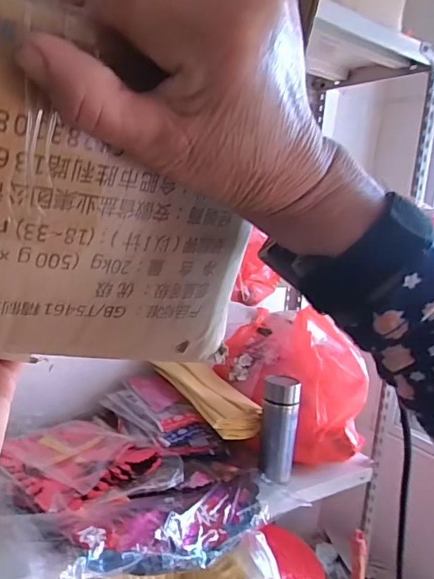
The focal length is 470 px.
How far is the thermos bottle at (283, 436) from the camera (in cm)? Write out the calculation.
Edges: (283, 376), (276, 483)
Physical size ~ 20.1 cm
Size in pixels = sqrt((283 - 276)**2 + (483 - 376)**2) = 107 px
Distance = focal length * physical size / size in pixels = 470 * 20.1 / 107 = 88.3 cm
